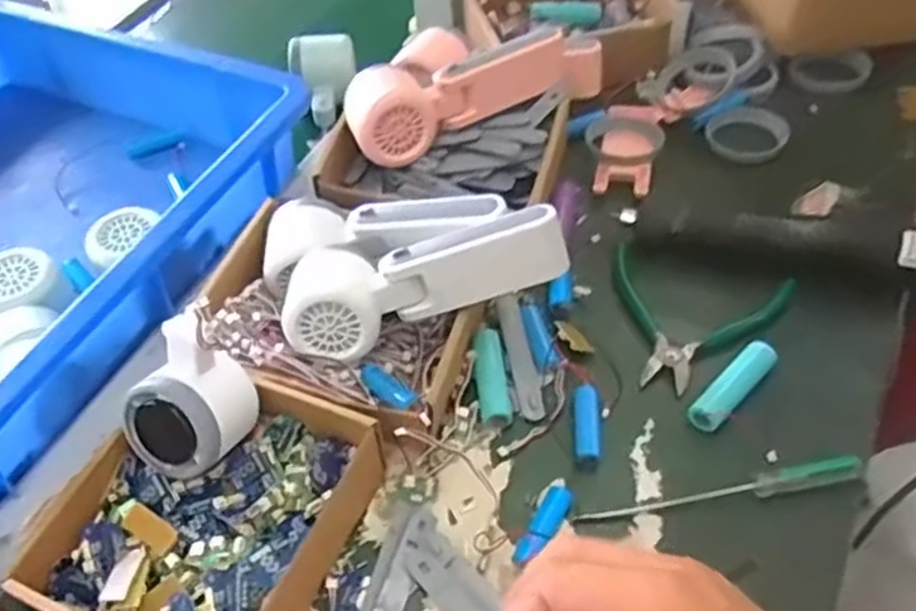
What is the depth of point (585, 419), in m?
0.456
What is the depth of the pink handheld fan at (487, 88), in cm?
59.0
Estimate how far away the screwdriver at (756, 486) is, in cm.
42.7
